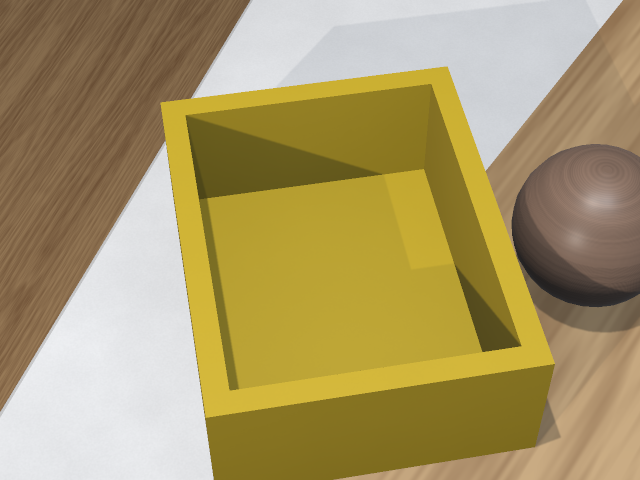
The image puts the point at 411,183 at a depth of 19 inches.
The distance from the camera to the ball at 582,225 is 16 inches.
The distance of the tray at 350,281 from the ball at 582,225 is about 3 inches.
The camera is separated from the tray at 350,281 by 18 inches.
